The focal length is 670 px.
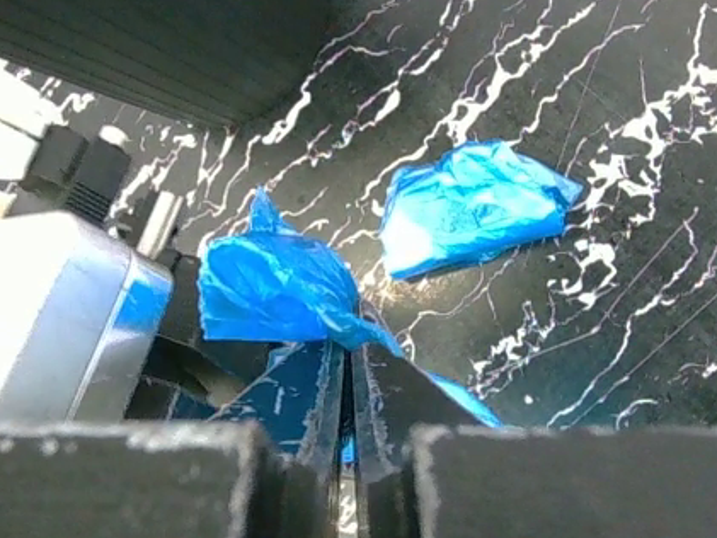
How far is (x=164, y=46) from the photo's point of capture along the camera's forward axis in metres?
0.40

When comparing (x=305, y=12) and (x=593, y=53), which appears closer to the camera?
(x=593, y=53)

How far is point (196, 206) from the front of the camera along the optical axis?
1.779 feet

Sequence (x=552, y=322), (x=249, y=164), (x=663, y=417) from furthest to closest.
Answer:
1. (x=249, y=164)
2. (x=552, y=322)
3. (x=663, y=417)

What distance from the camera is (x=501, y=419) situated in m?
0.08

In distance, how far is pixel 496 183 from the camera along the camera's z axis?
409mm

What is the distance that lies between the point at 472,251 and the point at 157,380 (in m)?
0.28

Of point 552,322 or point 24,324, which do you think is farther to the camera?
point 552,322

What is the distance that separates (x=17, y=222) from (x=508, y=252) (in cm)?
37.2

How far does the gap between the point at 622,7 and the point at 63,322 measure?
17.03 inches

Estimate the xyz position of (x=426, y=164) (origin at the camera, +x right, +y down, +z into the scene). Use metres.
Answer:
(0.048, -0.075, 0.471)

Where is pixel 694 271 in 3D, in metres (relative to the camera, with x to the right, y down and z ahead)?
(0.202, 0.001, 0.400)

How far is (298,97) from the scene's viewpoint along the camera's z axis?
516mm

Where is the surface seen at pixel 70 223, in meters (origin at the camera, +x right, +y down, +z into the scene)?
(-0.046, -0.007, 0.105)

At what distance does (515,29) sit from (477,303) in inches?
7.56

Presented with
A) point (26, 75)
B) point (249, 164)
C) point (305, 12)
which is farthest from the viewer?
point (26, 75)

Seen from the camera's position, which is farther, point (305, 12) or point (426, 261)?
point (305, 12)

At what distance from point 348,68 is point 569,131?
0.17 m

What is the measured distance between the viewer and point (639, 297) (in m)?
0.41

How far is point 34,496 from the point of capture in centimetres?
3.3

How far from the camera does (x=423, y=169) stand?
431 mm

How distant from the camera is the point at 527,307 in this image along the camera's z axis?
0.43m

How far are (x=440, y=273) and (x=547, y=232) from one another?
0.08m
